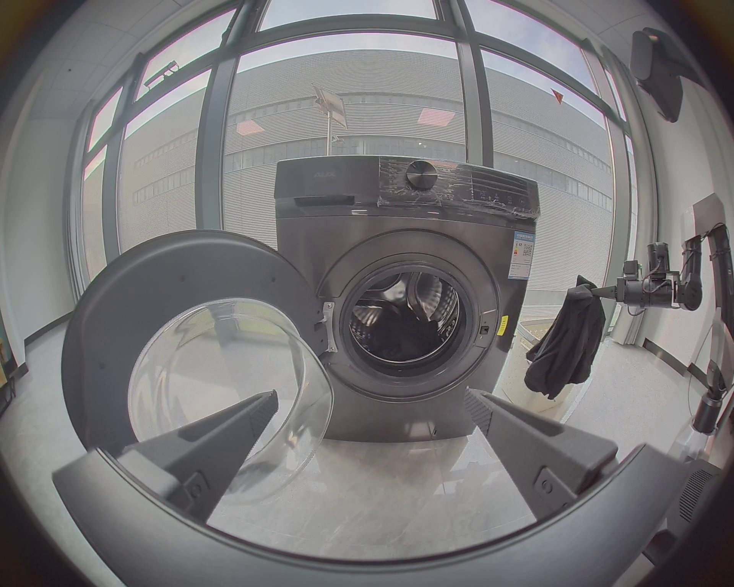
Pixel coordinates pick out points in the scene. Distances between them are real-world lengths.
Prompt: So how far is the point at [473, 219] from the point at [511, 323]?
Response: It's about 11.3 inches.

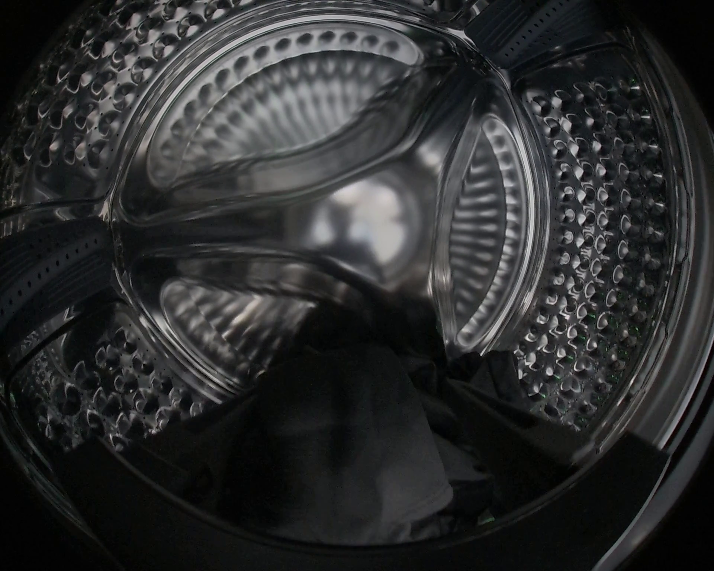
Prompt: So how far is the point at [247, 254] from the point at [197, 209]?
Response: It's about 2.3 inches.

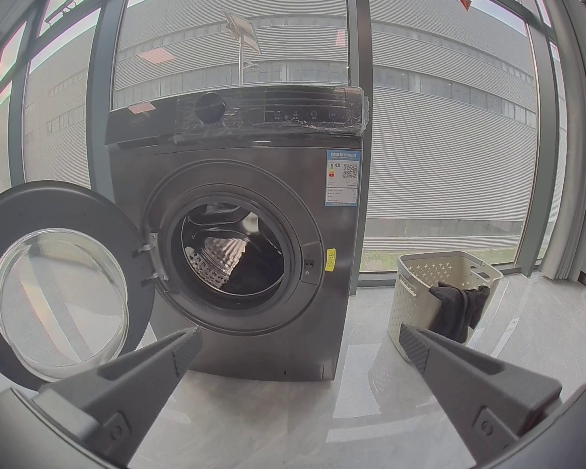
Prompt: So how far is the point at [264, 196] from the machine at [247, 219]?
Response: It's about 6.4 inches.

